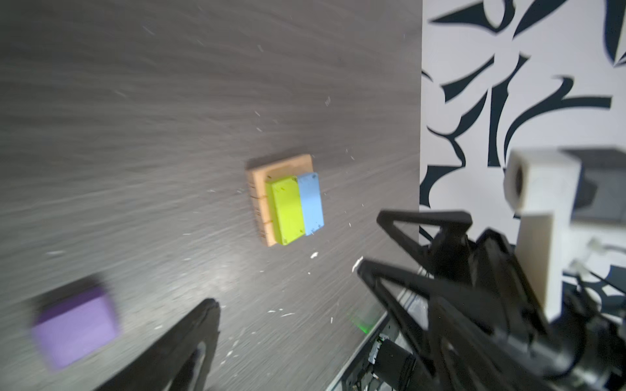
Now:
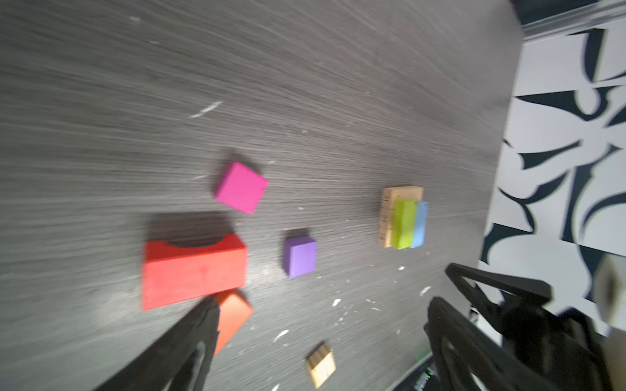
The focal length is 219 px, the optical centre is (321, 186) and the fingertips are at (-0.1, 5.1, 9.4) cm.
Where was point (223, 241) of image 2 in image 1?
out of view
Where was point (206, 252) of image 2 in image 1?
out of view
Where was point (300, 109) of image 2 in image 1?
out of view
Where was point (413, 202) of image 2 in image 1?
[291, 180]
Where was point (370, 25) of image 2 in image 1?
out of view
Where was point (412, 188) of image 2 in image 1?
[294, 160]
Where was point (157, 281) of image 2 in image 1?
out of view
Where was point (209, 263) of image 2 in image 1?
out of view
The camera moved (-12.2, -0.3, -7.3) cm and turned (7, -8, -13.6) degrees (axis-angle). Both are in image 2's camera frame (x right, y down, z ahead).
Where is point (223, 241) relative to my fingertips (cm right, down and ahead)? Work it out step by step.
Same point in image 1: out of view, so can't triangulate
Estimated depth ≈ 16.6 cm
Right of the camera ≈ -7.4 cm
Down from the camera ≈ 3.9 cm
From the fingertips = (right, down, depth) - fingertips = (-7.4, 3.9, 16.6) - (-0.1, 5.1, 9.4) = (-7.3, -1.2, 7.2) cm
Between the fingers? no
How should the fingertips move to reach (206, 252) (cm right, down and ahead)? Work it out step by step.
Same point in image 1: out of view, so can't triangulate
Estimated depth ≈ 14.6 cm
Right of the camera ≈ -7.7 cm
Down from the camera ≈ 4.1 cm
From the fingertips = (right, down, depth) - fingertips = (-7.7, 4.1, 14.6) - (-0.1, 5.1, 9.4) = (-7.6, -1.0, 5.2) cm
Between the fingers? no
